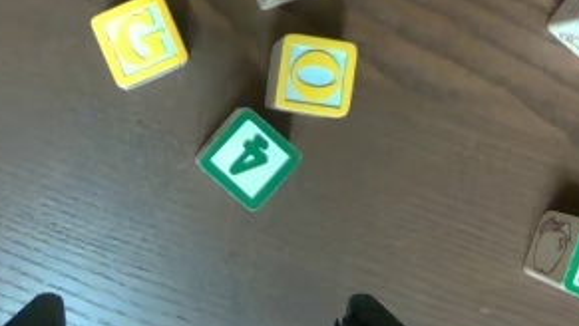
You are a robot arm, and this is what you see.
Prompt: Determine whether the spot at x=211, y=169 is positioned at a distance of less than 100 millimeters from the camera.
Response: no

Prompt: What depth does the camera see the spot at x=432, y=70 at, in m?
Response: Depth: 0.296 meters.

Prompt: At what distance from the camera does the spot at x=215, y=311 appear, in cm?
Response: 28.7 centimeters, roughly.

